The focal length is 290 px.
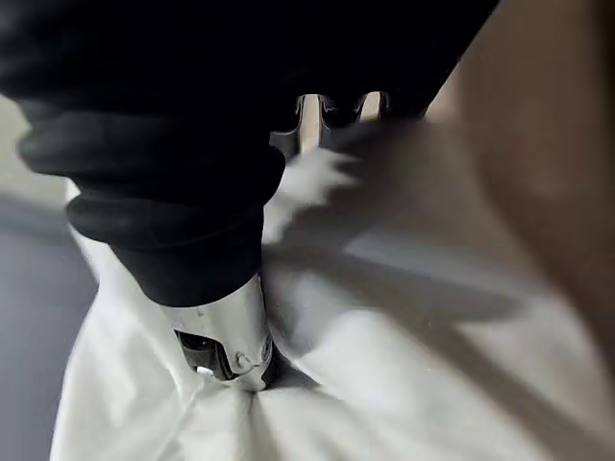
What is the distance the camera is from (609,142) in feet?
0.35

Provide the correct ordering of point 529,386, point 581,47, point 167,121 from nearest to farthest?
point 167,121 < point 529,386 < point 581,47

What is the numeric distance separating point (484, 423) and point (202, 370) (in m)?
0.07

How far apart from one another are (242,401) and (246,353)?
26 mm

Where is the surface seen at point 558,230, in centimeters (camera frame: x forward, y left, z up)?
(8.5, -7.7, 0.3)

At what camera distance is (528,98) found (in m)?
0.12

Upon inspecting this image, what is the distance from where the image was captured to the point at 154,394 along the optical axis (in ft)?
0.36

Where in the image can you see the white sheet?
(404, 365)

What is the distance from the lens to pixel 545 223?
8.7 centimetres

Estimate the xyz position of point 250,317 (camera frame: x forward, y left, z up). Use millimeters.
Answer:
(70, 12, -18)

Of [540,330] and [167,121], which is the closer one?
[167,121]

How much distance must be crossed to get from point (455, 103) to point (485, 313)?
0.225 ft

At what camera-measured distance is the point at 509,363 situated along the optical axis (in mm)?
74

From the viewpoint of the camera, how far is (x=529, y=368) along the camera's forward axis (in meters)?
0.07

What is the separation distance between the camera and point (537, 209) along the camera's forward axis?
0.09 metres

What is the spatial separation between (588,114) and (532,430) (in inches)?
4.66

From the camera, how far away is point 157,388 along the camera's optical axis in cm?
11.0

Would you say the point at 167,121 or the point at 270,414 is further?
the point at 270,414
